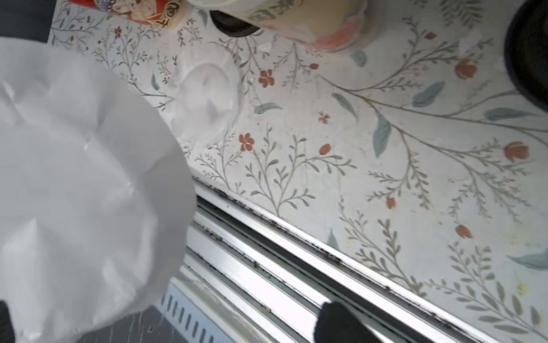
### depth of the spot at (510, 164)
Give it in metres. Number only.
0.280

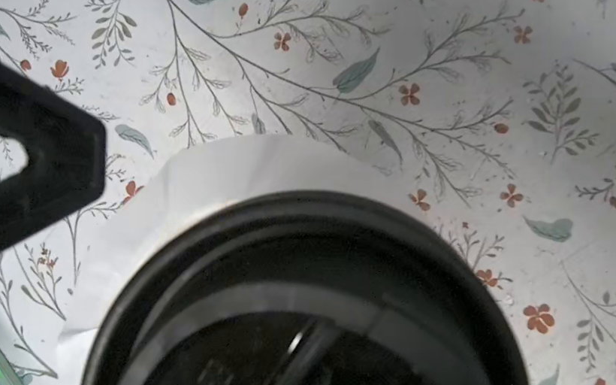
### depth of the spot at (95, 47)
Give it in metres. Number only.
0.339

